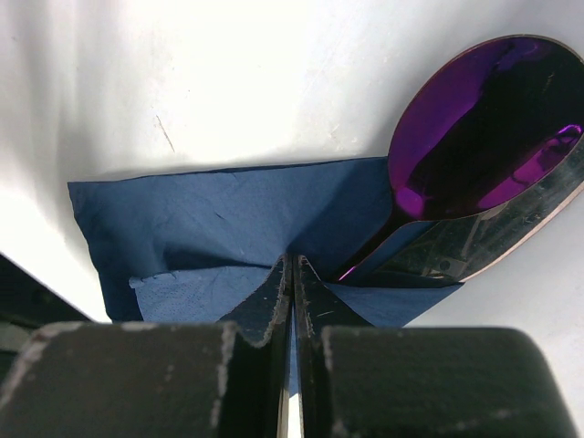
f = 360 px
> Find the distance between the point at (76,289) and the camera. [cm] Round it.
roughly 26 centimeters
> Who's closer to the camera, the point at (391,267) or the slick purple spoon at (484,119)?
the slick purple spoon at (484,119)
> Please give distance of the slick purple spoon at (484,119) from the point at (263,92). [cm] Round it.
roughly 7 centimeters
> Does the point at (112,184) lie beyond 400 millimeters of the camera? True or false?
false
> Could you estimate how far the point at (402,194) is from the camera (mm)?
roughly 117 millimeters
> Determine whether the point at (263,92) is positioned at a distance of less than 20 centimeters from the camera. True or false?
true
